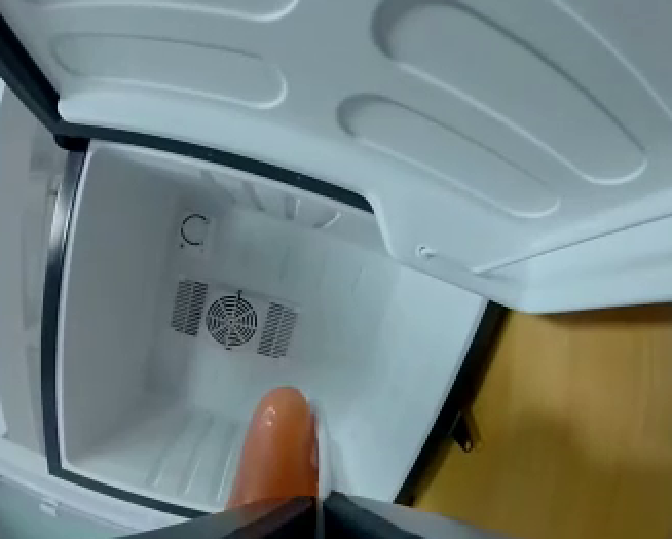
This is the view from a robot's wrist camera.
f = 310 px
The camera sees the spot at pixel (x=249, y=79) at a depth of 15.3 cm.
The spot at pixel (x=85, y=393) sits 27.5 cm from the camera.
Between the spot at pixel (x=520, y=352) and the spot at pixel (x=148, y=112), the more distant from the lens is the spot at pixel (x=520, y=352).
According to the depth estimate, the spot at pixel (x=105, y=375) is 31.6 cm from the camera.
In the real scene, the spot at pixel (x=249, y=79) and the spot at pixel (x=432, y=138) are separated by 9.9 cm, point to point.
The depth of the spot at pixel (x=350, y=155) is 19.0 cm.
